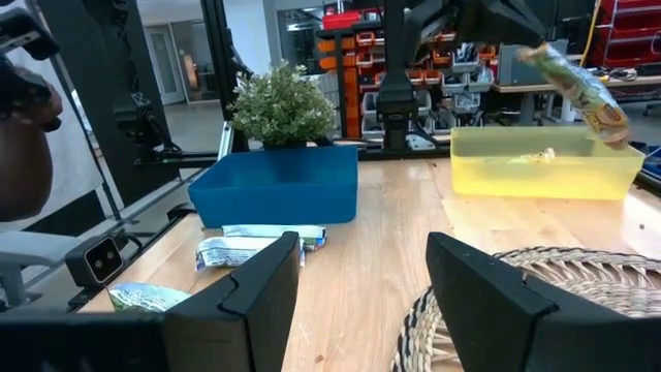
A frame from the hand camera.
The gripper must shift which way to line up with the basket at pixel (614, 279), left or right? right
Where does the basket at pixel (614, 279) lie vertically with respect to the gripper's line of approach, according to the wrist camera (m)? Leave out the unit. Positive means down. 0.139
Tell me how much farther the gripper must advance to line up with the basket at pixel (614, 279). (in m) Leave out the unit. 0.171
